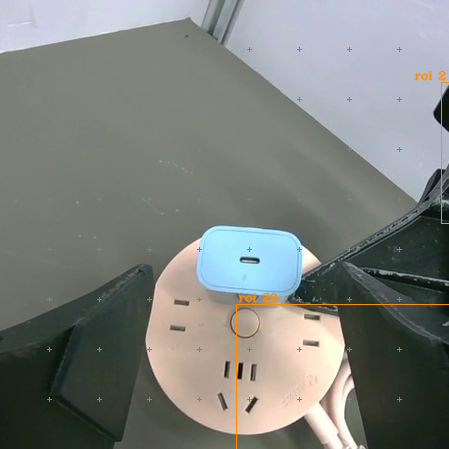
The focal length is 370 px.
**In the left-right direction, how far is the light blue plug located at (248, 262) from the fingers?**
Right by 0.002 m

